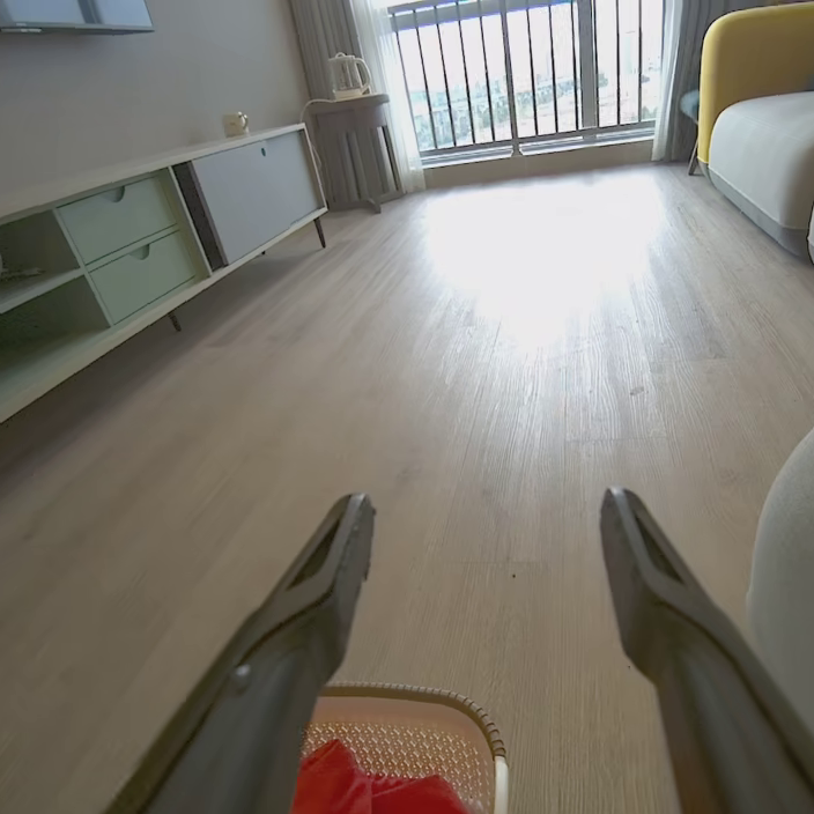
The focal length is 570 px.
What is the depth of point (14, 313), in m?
1.39
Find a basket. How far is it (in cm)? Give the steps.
Pixel: (417, 732)
Endpoints: (406, 776), (442, 690)
Size in pixels = √((442 − 406)² + (776 − 690)²) = 93 px
Actual size ≈ 7.9 cm
Depth = focal length × actual size ÷ size in pixels = 570 × 7.9 ÷ 93 = 48.4 cm
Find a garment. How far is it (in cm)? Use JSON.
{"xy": [346, 801], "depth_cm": 46.7}
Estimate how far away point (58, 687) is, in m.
0.73
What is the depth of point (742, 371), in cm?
113.8
